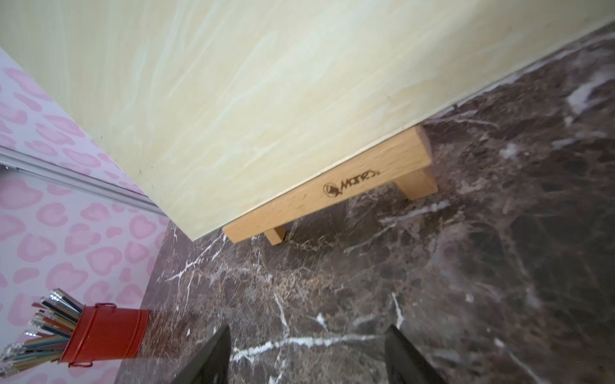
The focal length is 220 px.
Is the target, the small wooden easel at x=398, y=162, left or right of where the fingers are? right
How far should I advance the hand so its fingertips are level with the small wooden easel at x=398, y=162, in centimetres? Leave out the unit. 4.5
